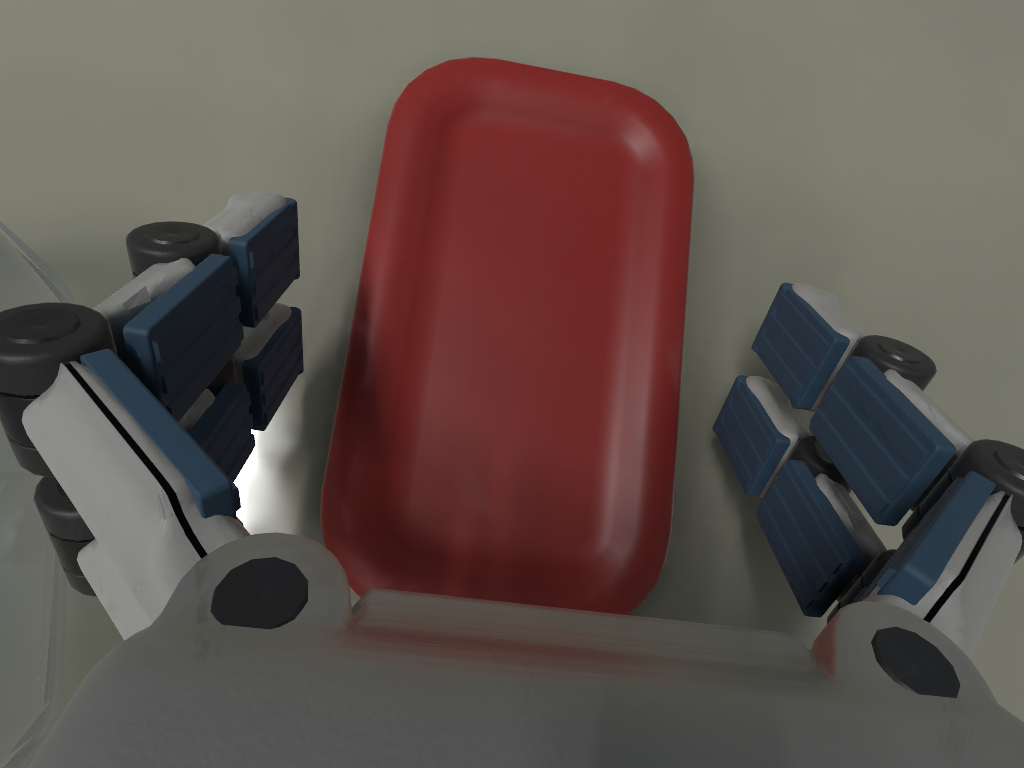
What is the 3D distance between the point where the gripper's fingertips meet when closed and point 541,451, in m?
0.037

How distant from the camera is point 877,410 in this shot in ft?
0.343

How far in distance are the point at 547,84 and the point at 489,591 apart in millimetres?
153

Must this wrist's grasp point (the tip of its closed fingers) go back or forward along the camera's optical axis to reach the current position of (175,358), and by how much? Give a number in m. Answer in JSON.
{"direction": "back", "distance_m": 0.059}

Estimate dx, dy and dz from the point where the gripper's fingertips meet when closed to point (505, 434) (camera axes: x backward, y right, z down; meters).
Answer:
(-0.016, -0.007, 0.028)

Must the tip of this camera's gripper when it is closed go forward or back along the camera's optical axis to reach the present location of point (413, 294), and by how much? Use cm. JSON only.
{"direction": "forward", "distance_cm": 2.0}

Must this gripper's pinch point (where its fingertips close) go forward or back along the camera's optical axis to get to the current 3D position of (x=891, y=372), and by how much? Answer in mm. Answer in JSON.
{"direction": "back", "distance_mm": 38}

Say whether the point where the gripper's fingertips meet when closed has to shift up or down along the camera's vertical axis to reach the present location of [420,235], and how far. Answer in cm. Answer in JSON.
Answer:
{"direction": "up", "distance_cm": 3.0}

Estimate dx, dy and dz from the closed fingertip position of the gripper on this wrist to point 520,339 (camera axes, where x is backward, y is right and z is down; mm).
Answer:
(-22, -2, 1)

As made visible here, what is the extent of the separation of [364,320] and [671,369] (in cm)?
9.0

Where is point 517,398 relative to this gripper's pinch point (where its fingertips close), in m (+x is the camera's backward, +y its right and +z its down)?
(-0.018, -0.003, 0.018)

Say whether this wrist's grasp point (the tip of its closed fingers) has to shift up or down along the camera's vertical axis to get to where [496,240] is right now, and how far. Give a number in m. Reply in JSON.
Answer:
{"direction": "up", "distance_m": 0.030}

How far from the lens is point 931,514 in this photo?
81mm

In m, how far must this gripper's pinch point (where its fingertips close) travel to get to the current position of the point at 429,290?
0.038

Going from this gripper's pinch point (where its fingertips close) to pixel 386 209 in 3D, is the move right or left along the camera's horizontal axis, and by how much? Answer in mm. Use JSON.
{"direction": "left", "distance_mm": 41}

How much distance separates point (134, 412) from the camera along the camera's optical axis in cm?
6.7

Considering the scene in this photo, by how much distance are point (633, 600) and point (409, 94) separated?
16.1cm

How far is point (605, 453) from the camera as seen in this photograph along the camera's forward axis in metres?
0.167

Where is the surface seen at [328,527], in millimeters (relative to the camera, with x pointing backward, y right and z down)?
(-151, -48, 38)

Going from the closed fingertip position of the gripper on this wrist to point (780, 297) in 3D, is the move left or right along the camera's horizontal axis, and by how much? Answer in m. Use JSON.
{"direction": "right", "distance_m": 0.061}
